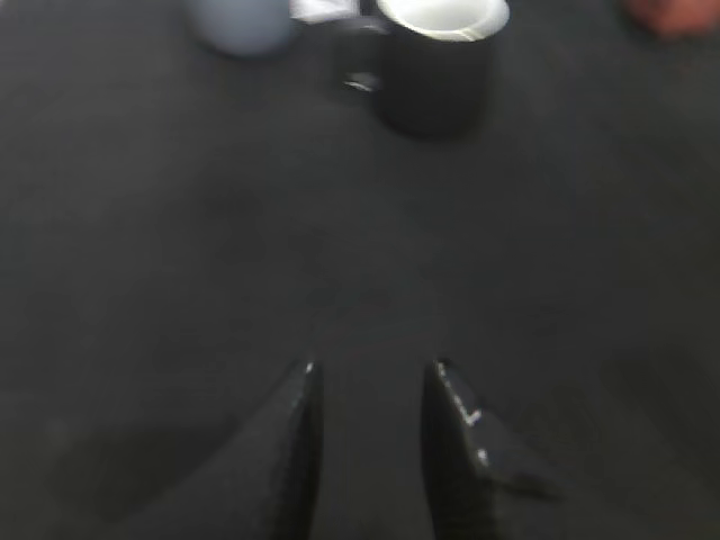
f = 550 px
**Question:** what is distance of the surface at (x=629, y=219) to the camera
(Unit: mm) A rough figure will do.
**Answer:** About 379 millimeters.

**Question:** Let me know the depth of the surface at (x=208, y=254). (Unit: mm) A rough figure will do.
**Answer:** Approximately 353 millimeters.

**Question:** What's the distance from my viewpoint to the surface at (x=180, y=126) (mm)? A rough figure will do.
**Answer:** The camera is 427 millimeters from the surface at (x=180, y=126).

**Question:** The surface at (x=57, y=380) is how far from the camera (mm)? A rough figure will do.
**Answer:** Close to 300 millimeters.

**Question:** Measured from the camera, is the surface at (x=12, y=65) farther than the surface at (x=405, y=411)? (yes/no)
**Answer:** yes

